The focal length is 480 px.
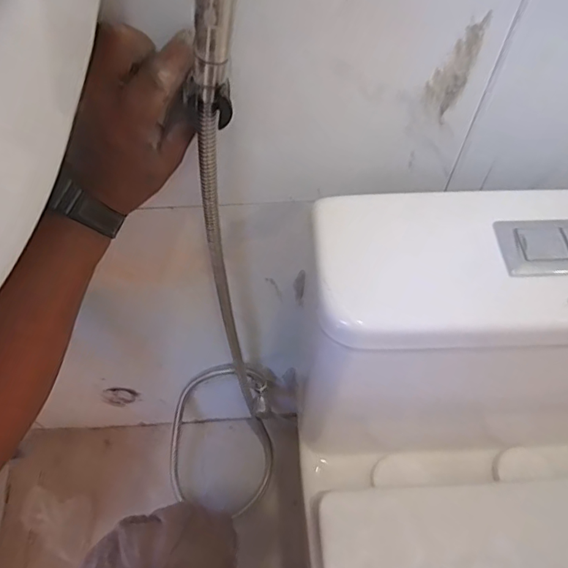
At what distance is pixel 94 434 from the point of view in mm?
929

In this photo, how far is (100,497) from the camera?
822 millimetres

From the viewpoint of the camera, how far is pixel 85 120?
0.325 meters

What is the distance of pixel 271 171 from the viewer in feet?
1.411

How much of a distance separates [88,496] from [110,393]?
0.217 metres

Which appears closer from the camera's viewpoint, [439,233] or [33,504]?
[439,233]

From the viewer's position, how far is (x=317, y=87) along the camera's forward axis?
15.09 inches

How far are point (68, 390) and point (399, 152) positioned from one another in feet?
2.418

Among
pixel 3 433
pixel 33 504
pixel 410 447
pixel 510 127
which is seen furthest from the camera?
pixel 33 504

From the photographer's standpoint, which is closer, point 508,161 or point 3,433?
point 3,433

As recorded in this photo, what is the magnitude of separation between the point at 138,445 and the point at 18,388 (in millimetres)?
623

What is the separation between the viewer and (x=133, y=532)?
568mm

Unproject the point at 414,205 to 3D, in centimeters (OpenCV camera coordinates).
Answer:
(9.8, -5.7, 37.3)

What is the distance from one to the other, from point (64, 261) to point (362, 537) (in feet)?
1.180

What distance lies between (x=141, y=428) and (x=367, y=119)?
2.448 ft

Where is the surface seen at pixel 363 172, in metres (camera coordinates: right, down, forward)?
(0.069, -0.095, 0.436)

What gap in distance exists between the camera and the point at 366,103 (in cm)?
39.2

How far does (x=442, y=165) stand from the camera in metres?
0.445

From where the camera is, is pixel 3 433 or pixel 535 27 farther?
pixel 535 27

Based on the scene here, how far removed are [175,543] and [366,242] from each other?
43.5 cm

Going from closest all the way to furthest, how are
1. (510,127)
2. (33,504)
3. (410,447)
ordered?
1. (510,127)
2. (410,447)
3. (33,504)

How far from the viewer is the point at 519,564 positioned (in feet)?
1.414

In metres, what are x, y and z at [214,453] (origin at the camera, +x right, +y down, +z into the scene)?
(-0.135, 0.329, 0.903)
